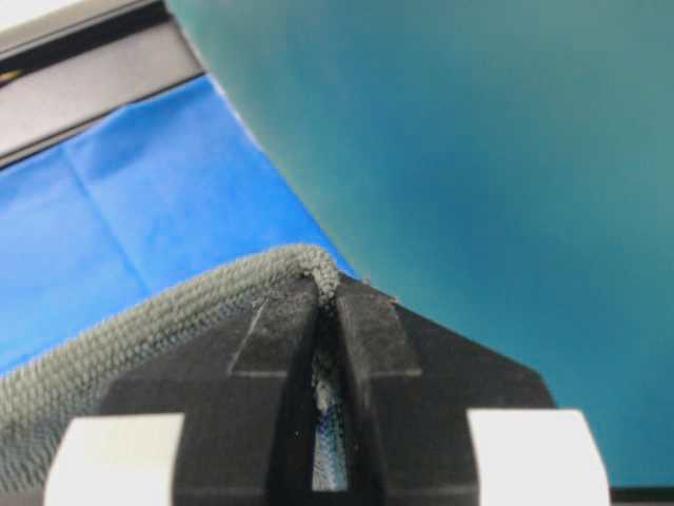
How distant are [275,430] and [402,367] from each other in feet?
0.066

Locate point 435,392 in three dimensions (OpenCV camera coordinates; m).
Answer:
(0.012, 0.015, 0.082)

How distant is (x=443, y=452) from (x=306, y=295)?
6.3 cm

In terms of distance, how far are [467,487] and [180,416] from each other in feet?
0.107

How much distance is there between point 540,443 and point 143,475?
4.4cm

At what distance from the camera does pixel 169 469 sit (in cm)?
7.6

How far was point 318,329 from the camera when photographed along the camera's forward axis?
0.139 metres

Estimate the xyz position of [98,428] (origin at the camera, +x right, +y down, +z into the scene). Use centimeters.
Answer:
(-2.6, 1.9, 7.7)

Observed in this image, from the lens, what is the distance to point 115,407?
0.079 m

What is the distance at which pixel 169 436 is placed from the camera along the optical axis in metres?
0.077

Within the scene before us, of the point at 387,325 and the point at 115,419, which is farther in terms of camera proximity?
the point at 387,325

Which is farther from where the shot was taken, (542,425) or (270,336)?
(270,336)

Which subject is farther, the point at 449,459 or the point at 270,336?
the point at 270,336

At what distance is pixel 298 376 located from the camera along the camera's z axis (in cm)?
10.5

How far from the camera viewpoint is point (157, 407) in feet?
0.260

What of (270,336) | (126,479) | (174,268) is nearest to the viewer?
(126,479)

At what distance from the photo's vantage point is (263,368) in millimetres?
91

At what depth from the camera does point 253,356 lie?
0.096 m

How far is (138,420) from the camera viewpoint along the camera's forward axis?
0.078 m

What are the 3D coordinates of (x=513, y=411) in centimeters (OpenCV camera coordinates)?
(2.1, 1.7, 7.8)

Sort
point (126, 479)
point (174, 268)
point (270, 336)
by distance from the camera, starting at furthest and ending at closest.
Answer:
point (174, 268) → point (270, 336) → point (126, 479)
